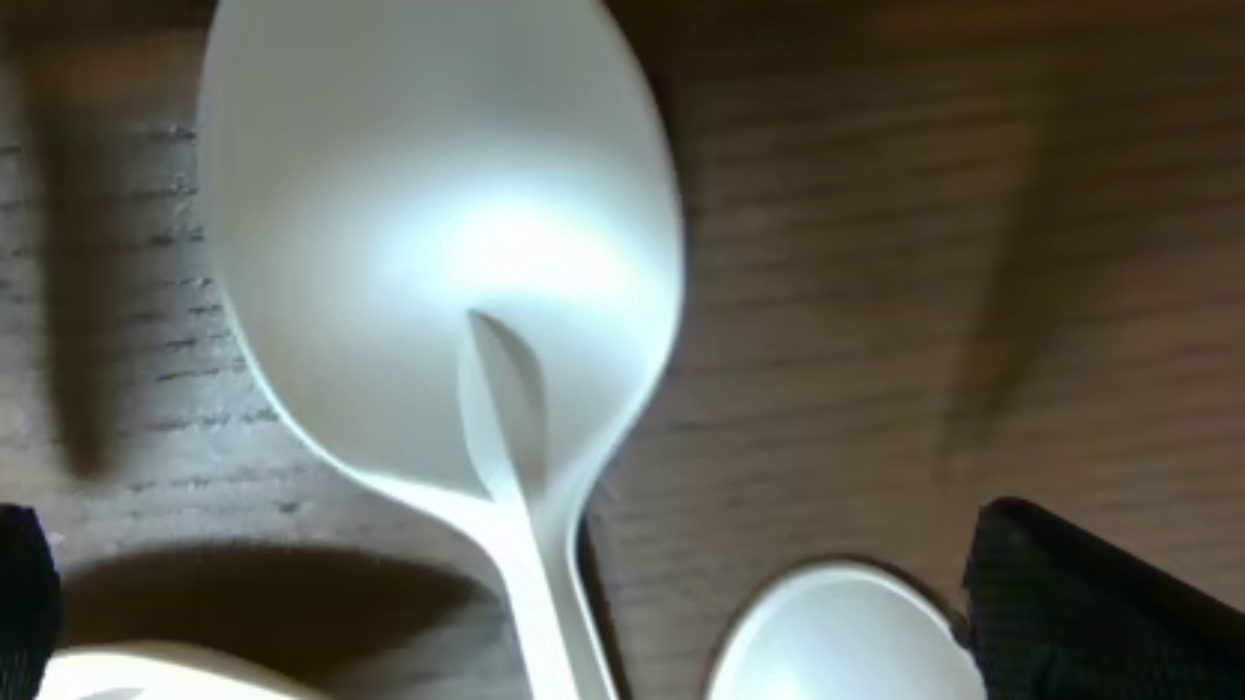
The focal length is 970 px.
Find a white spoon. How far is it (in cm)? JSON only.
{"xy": [444, 198], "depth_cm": 8.3}
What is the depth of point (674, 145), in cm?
8.5
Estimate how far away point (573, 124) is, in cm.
7.9
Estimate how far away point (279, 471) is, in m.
0.103
